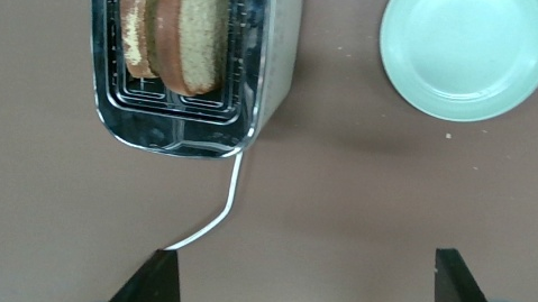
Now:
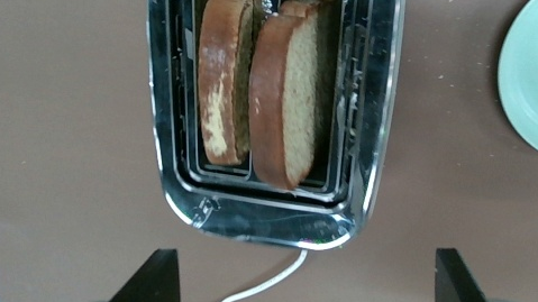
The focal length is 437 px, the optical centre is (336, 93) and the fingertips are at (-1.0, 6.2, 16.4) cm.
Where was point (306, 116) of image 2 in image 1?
[204, 44]
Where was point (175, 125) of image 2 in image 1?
[108, 55]
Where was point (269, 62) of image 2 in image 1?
out of view
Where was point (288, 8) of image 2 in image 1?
out of view
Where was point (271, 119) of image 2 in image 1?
[170, 32]
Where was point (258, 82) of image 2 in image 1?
[161, 6]
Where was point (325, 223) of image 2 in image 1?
[221, 134]
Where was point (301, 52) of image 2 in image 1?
out of view
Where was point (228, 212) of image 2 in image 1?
[147, 126]
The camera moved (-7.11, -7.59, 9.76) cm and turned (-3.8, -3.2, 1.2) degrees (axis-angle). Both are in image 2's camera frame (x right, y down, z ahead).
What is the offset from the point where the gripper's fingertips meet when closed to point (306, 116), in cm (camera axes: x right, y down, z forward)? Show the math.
Match in image 1: (204, 44)
Lens distortion: small
Without the rotation = (204, 44) rotated by (3.8, 3.2, -1.2) degrees = (228, 18)
Parallax in y = 18 - 116 = -98 px
Pixels from centre = 18 - 93 = -75 px
Depth = (focal length * move down - pixels from centre * move ahead) / parallax = (437 * (-7.59) - (-75) * 9.76) / (-98) = (-3316.83 - (-732)) / (-98) = -2584.83 / (-98) = 26.4 cm
Right of the camera = (x - centre x) * depth / focal length = (306 - 336) * 26.4 / 437 = -1.8 cm
Down from the camera = (y - centre y) * depth / focal length = (116 - 93) * 26.4 / 437 = 1.4 cm
Offset = (right, down, depth) - fingertips = (-1.8, 1.4, 26.4) - (-1.0, 6.2, 16.4) = (-0.8, -4.8, 10.0) cm
Between the fingers? no
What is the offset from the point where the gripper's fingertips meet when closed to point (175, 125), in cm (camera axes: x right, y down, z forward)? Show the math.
Match in image 1: (108, 55)
Lens distortion: small
Without the rotation = (108, 55) rotated by (3.8, 3.2, -1.2) degrees = (136, 31)
Parallax in y = 31 - 125 = -94 px
Pixels from centre = 31 - 93 = -62 px
Depth = (focal length * move down - pixels from centre * move ahead) / parallax = (437 * (-7.59) - (-62) * 9.76) / (-94) = (-3316.83 - (-605.12)) / (-94) = -2711.71 / (-94) = 28.8 cm
Right of the camera = (x - centre x) * depth / focal length = (175 - 336) * 28.8 / 437 = -10.6 cm
Down from the camera = (y - centre y) * depth / focal length = (125 - 93) * 28.8 / 437 = 2.1 cm
Offset = (right, down, depth) - fingertips = (-10.6, 2.1, 28.8) - (-1.0, 6.2, 16.4) = (-9.6, -4.1, 12.4) cm
Between the fingers? no
